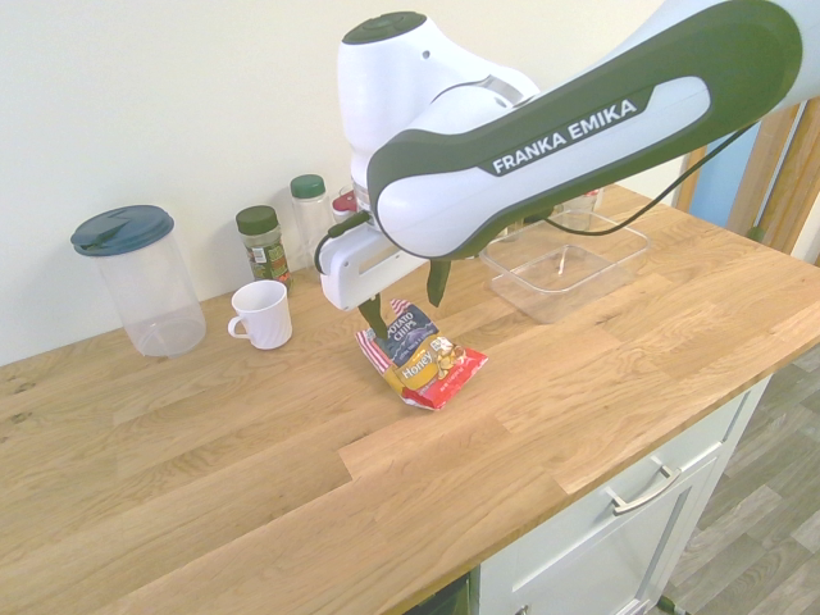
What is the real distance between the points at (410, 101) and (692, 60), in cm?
21.5
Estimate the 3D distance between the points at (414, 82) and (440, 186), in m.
0.120
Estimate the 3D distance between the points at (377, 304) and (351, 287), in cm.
6.2
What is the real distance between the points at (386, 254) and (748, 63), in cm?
34.9
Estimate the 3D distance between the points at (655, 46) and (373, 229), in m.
0.306
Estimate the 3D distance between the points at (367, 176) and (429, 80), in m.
0.103
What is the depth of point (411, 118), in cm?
40.9
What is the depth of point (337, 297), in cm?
51.1
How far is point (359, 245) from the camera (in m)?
0.489
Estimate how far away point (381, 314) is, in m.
0.585
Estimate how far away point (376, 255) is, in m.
0.515
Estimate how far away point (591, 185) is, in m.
0.290
